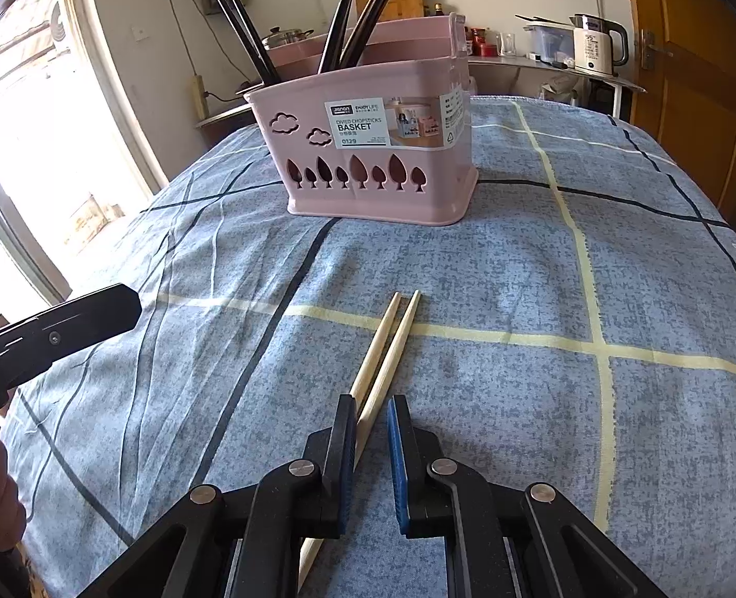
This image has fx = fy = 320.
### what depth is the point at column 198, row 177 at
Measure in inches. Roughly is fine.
16

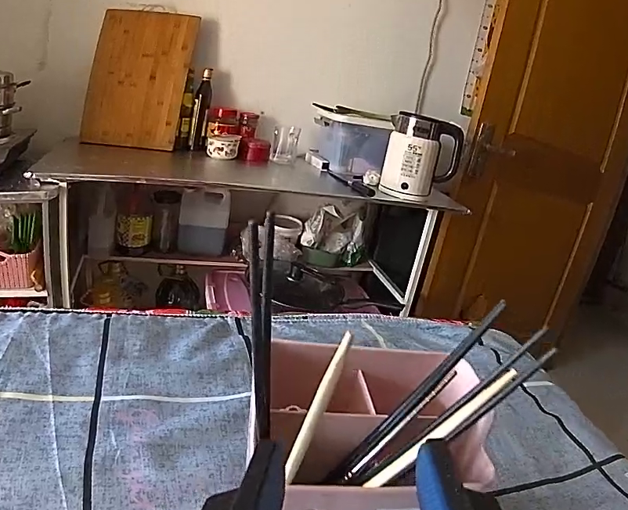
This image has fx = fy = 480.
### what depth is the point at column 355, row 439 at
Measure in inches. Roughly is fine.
11

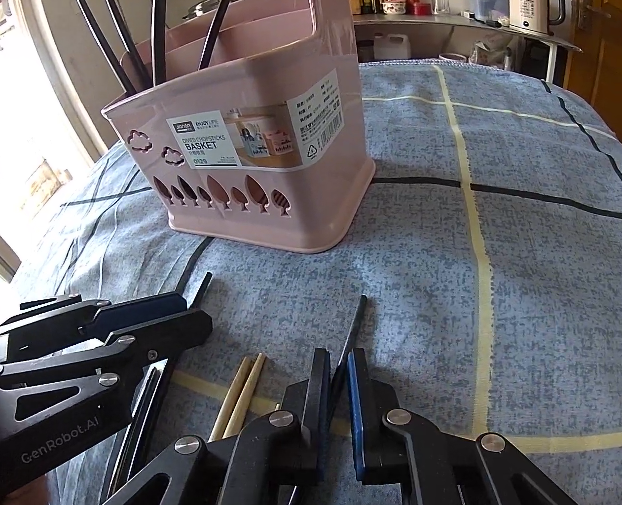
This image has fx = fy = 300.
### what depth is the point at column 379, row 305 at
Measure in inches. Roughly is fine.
5

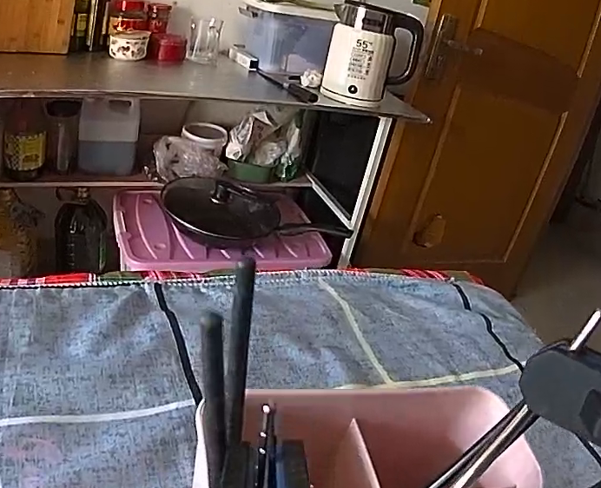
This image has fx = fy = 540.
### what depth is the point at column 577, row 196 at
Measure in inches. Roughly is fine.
126

